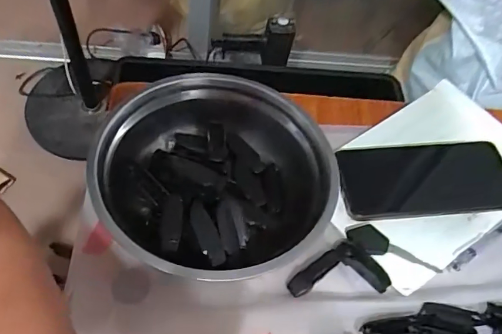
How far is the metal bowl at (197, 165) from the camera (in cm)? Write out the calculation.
Opposite edges: (86, 176), (338, 176)
True span ≈ 22.4 cm
Apparent span = 338 − 86 = 252 px
Focal length ≈ 430 px
Depth = focal length × true span / apparent span = 430 × 22.4 / 252 = 38.2 cm
